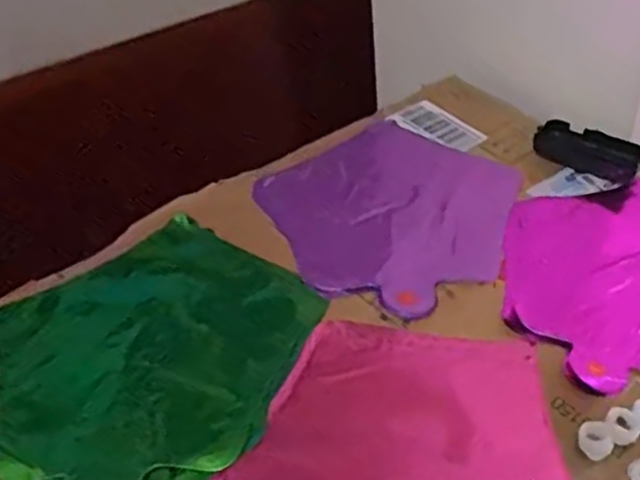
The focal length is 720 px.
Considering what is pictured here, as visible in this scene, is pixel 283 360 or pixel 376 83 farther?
pixel 376 83

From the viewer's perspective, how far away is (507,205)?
677mm

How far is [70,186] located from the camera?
1.02m

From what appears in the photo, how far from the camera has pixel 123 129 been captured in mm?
1038

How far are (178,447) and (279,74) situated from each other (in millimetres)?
715

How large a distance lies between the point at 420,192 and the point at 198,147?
1.586 feet

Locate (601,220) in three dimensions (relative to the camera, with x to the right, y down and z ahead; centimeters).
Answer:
(27.0, -1.9, 65.7)

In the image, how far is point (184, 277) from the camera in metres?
0.65

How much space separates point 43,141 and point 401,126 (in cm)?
44.4

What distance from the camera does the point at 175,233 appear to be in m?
0.68

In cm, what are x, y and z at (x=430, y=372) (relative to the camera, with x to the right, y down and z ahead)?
(8.5, 10.1, 54.1)

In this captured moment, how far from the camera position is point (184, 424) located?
0.53m

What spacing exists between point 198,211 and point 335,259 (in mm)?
137

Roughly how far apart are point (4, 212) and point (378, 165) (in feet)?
1.61

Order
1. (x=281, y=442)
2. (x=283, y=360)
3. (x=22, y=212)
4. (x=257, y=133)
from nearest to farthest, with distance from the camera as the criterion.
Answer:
1. (x=281, y=442)
2. (x=283, y=360)
3. (x=22, y=212)
4. (x=257, y=133)

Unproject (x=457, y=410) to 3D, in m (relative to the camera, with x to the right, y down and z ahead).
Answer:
(0.099, 0.123, 0.508)

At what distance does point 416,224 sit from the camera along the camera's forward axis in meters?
0.67

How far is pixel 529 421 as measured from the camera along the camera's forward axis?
0.49m

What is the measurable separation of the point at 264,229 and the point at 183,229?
7.1 cm

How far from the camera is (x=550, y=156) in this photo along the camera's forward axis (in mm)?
728

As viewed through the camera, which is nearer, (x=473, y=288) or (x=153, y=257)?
(x=473, y=288)

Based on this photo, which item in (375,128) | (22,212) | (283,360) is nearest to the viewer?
(283,360)

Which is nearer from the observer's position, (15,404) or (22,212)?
(15,404)
